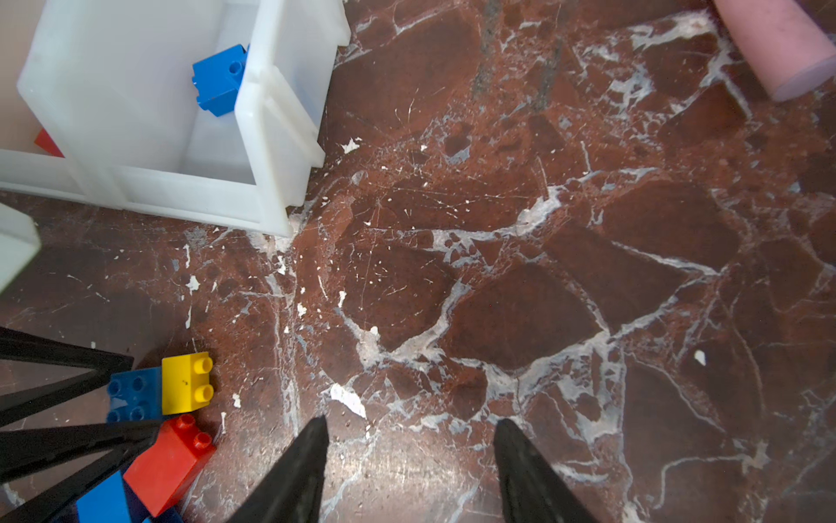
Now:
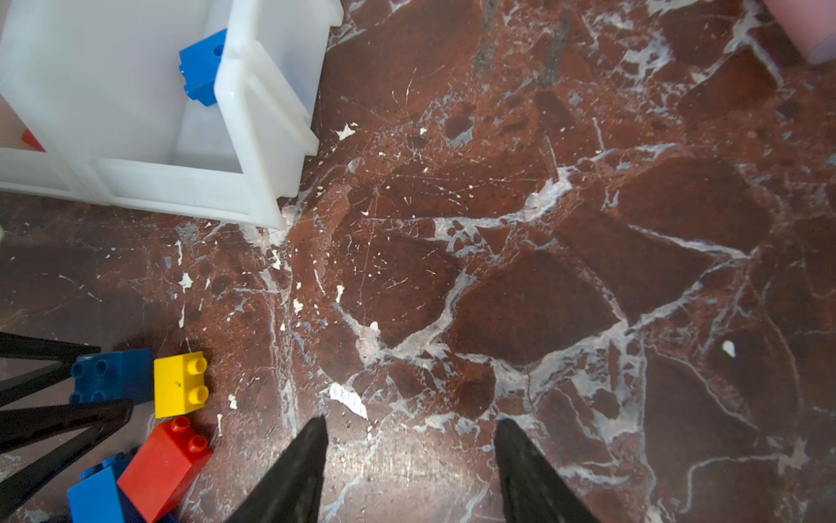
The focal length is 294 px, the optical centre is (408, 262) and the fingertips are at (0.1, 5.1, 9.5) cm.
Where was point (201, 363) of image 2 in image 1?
[207, 363]
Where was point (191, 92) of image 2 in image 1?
[204, 103]
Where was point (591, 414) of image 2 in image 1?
[575, 416]
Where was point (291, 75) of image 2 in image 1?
[301, 92]
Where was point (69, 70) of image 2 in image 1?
[92, 82]
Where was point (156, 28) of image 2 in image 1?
[172, 42]
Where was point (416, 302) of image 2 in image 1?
[414, 309]
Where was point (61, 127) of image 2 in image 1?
[81, 135]
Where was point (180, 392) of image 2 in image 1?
[187, 391]
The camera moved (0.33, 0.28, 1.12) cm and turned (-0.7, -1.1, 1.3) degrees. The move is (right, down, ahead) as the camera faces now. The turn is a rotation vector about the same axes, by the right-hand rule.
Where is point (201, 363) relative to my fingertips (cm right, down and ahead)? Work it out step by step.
In image 1: (207, 363)
Lens distortion: small
Corrected for the turn = (207, 363) rotated by (0.7, 1.1, -1.3) degrees = (218, 362)
Parallax in x = 218 − 201 = 17 px
Pixels from centre = 218 − 408 = -190 px
Depth = (focal length × move right − pixels from centre × move ahead) ÷ parallax = (294 × 0.33 − (-190) × 1.12) ÷ 17 = (97.02 − (-212.8)) ÷ 17 = 309.82 ÷ 17 = 18.2 cm
Right of the camera ≈ -12.9 cm
Down from the camera ≈ 5.8 cm
From the fingertips = (right, down, depth) − fingertips = (-12.9, 5.8, 18.2) − (0.1, 5.1, 9.5) = (-13.0, 0.7, 8.7) cm
Would closing now pinch that exact spot? no
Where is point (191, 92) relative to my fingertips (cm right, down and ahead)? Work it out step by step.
In image 1: (204, 103)
Lens distortion: small
Corrected for the turn = (204, 103) rotated by (0.7, 1.1, -1.3) degrees = (207, 105)
Parallax in x = 207 − 191 = 16 px
Pixels from centre = 207 − 408 = -201 px
Depth = (focal length × move right − pixels from centre × move ahead) ÷ parallax = (294 × 0.33 − (-201) × 1.12) ÷ 16 = (97.02 − (-225.12)) ÷ 16 = 322.14 ÷ 16 = 20.1 cm
Right of the camera ≈ -14.9 cm
Down from the camera ≈ -10.9 cm
From the fingertips = (right, down, depth) − fingertips = (-14.9, -10.9, 20.1) − (0.1, 5.1, 9.5) = (-15.0, -16.0, 10.6) cm
Would closing now pinch that exact spot? no
